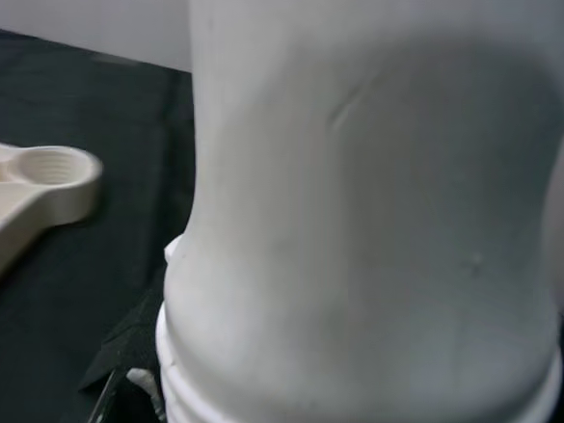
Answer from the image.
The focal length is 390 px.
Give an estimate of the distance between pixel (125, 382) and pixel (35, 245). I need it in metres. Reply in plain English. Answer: The segment joining pixel (125, 382) and pixel (35, 245) has a length of 0.261 m.
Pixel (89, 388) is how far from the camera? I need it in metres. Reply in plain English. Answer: The camera is separated from pixel (89, 388) by 0.062 m.
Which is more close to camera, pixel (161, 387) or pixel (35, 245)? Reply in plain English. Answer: Between pixel (161, 387) and pixel (35, 245), the one more in the foreground is pixel (161, 387).
